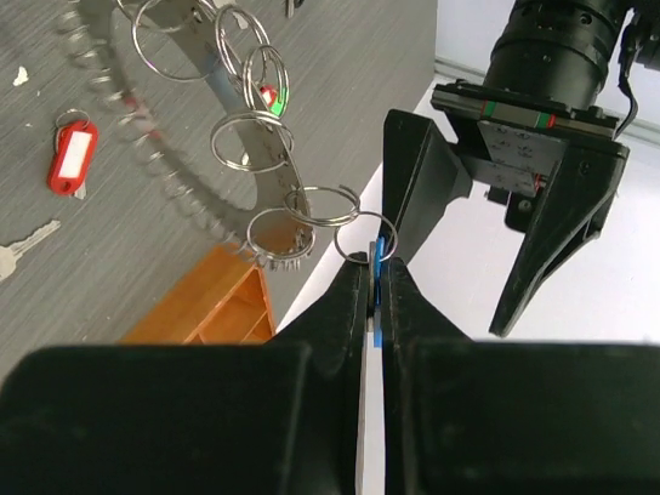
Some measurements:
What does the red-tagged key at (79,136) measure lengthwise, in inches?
Looks like 1.9 inches.
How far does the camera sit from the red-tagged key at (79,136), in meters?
Roughly 0.288 meters.
